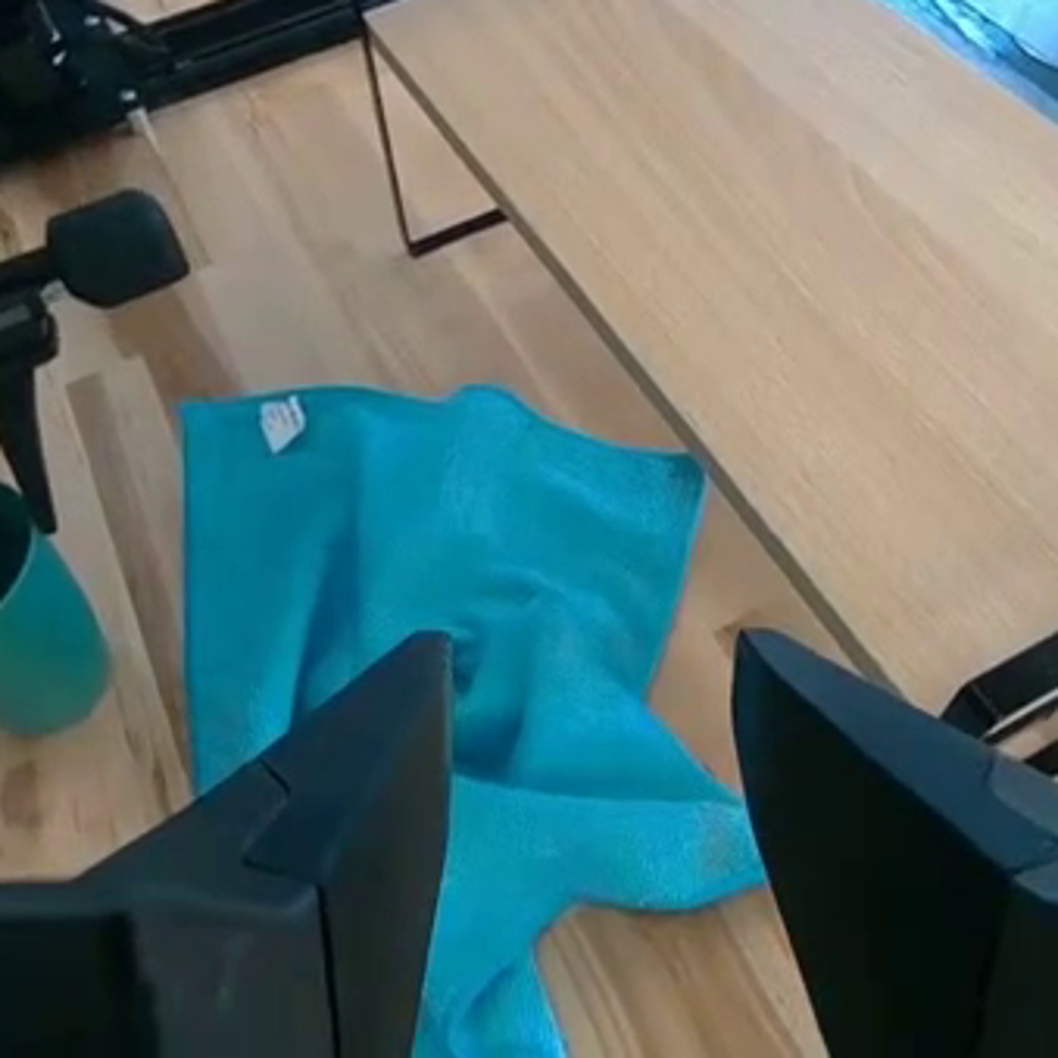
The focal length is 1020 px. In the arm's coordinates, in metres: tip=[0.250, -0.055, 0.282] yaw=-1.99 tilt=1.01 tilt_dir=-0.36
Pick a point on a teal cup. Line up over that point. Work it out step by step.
Teal cup: at (7, 663)
Where the gripper would land: (625, 983)
Error right in the image ≈ -0.221 m
Error up in the image ≈ 0.128 m
Image right, in the arm's axes = (cos(yaw), sin(yaw)) = (cos(-1.99), sin(-1.99)) = (-0.407, -0.913)
Image up, in the arm's axes = (-sin(yaw), cos(yaw)) = (0.913, -0.407)
Move = error right × image right + error up × image up = -0.221 × (-0.407, -0.913) + 0.128 × (0.913, -0.407) = (0.207, 0.150) m
Target = tip + move = (0.250, -0.055) + (0.207, 0.150) = (0.457, 0.095) m
Distance to move = √(0.207² + 0.150²) = 0.256 m
Lined up already (within 0.02 m)? 0.256 ≥ 0.02, so no
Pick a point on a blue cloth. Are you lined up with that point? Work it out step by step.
Blue cloth: at (444, 516)
Where the gripper would land: (625, 983)
Error right in the image ≈ -0.068 m
Error up in the image ≈ 0.221 m
Image right, in the arm's axes = (cos(yaw), sin(yaw)) = (cos(-1.99), sin(-1.99)) = (-0.407, -0.913)
Image up, in the arm's axes = (-sin(yaw), cos(yaw)) = (0.913, -0.407)
Move = error right × image right + error up × image up = -0.068 × (-0.407, -0.913) + 0.221 × (0.913, -0.407) = (0.229, -0.028) m
Target = tip + move = (0.250, -0.055) + (0.229, -0.028) = (0.479, -0.083) m
Distance to move = √(0.229² + (-0.028)²) = 0.231 m
Lined up (within 0.02 m)? 0.231 ≥ 0.02, so no
